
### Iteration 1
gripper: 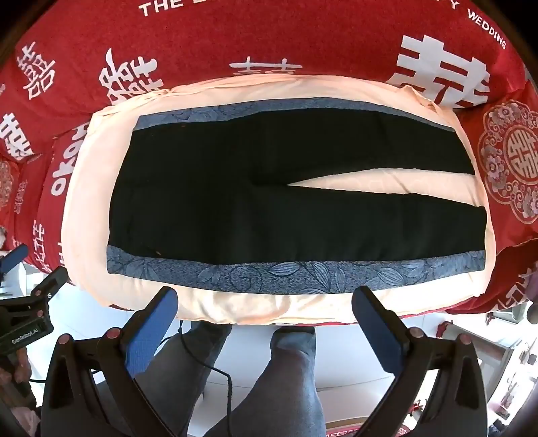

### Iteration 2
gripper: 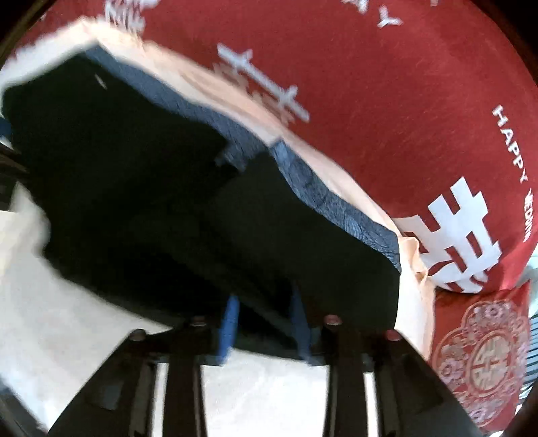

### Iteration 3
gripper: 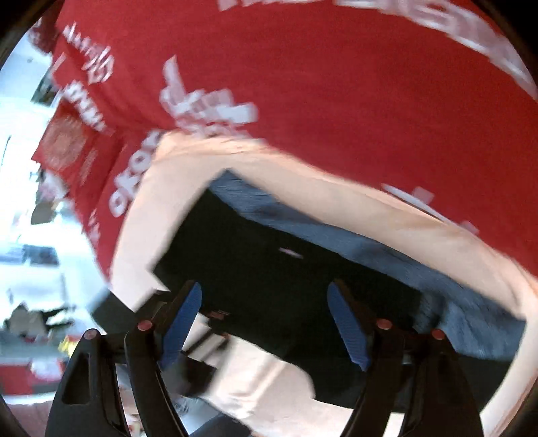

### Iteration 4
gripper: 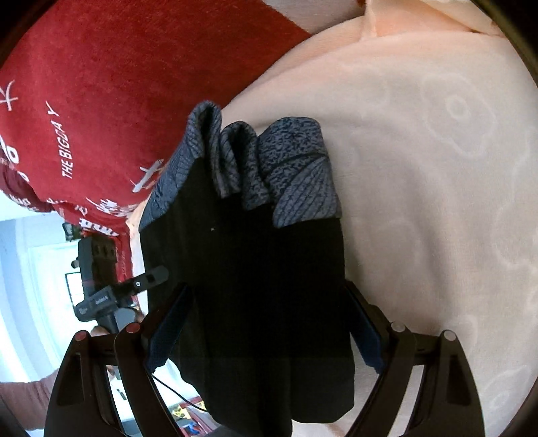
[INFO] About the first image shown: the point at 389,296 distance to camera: 304 millimeters
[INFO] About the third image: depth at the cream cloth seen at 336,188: 284 millimeters
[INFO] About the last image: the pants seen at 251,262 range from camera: 87 millimeters
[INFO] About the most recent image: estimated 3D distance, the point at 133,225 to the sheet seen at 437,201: 780 millimeters
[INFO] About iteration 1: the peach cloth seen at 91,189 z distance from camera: 370 millimeters
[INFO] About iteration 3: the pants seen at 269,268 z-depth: 279 millimeters
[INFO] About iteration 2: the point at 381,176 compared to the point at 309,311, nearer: The point at 309,311
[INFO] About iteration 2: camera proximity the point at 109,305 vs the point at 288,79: The point at 109,305
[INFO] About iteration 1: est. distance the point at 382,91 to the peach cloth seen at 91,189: 729 millimeters
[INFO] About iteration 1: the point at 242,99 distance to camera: 393 millimeters
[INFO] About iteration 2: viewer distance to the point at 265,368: 146 millimeters
